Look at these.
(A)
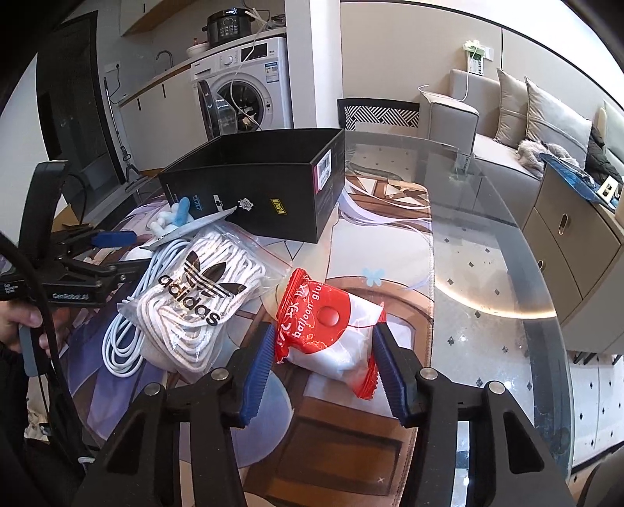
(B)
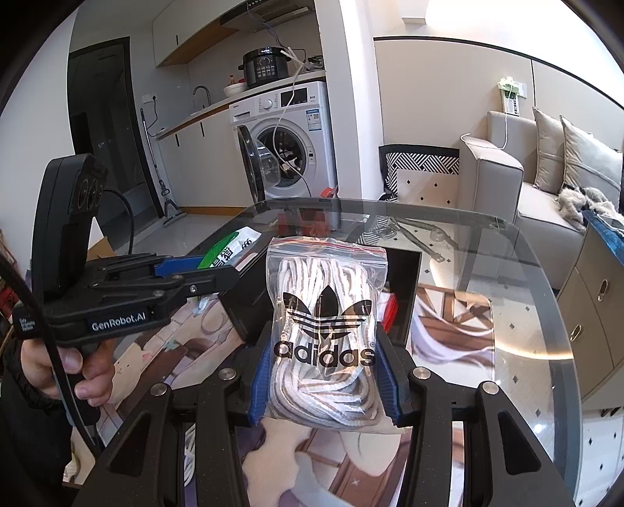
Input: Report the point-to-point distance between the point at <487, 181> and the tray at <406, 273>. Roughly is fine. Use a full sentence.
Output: A string stretched from the point at <487, 181> to the tray at <406, 273> would measure 0.69 m.
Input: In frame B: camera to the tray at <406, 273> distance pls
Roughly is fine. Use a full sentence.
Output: From where the picture was taken, the tray at <406, 273> is about 0.25 m away.
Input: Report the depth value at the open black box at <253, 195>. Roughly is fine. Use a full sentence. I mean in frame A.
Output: Measured from the camera, the open black box at <253, 195> is 0.19 m away.
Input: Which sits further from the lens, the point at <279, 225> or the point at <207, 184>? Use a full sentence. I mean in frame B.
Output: In terms of distance to the camera, between the point at <207, 184> and the point at <279, 225> the larger belongs to the point at <207, 184>.
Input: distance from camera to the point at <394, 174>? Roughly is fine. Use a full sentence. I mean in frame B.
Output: Relative to the camera, the point at <394, 174> sits at a depth of 1.48 m.
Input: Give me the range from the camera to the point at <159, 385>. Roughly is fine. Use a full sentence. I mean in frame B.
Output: The point at <159, 385> is at a depth of 0.06 m.
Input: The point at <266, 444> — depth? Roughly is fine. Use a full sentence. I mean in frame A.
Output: From where the picture was taken, the point at <266, 444> is about 0.10 m away.
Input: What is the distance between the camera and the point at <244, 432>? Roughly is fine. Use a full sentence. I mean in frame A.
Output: Seen from the camera, the point at <244, 432> lies at a depth of 0.10 m.
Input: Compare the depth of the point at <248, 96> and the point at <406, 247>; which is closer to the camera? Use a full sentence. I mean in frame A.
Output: When the point at <248, 96> and the point at <406, 247> are compared by distance to the camera, the closer is the point at <406, 247>.
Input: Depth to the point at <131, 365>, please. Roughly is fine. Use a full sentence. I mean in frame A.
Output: The distance from the camera to the point at <131, 365> comes out to 0.12 m.
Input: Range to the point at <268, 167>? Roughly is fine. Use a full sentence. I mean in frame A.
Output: The point at <268, 167> lies at roughly 0.17 m from the camera.
